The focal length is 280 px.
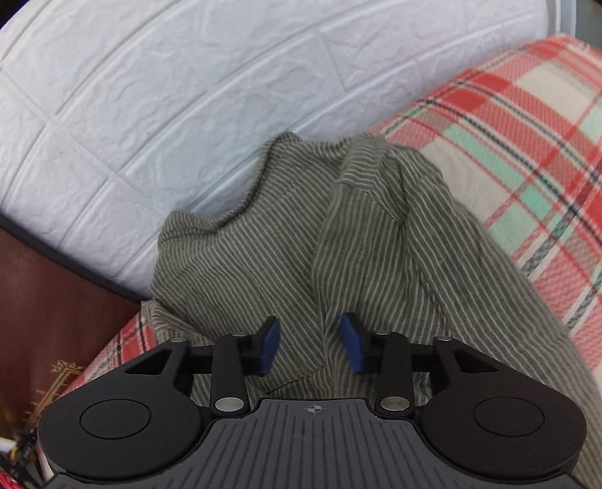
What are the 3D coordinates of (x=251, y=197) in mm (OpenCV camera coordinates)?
(-44, -41, 204)

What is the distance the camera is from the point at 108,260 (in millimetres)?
214

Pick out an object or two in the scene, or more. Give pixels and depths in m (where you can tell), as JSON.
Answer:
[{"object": "plaid bed", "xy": [527, 151], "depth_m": 0.142}, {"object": "shirt", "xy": [301, 233]}]

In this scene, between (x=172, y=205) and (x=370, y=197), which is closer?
(x=370, y=197)

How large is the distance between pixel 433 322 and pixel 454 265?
0.030 m

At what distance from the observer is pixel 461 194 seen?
0.151m

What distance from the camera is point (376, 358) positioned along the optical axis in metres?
0.090

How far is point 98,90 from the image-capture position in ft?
0.400

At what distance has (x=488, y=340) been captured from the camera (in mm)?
106

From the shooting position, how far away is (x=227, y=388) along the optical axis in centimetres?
6.4

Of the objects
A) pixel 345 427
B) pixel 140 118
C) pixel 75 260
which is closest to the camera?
pixel 345 427

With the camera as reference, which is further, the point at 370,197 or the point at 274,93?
the point at 274,93

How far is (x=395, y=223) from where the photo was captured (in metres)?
0.154

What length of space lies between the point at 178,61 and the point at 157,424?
201 millimetres

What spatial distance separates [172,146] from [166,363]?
0.568ft

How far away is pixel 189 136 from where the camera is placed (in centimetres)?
18.7

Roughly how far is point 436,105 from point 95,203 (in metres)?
0.283

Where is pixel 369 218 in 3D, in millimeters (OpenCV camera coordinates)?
(33, -19, 156)
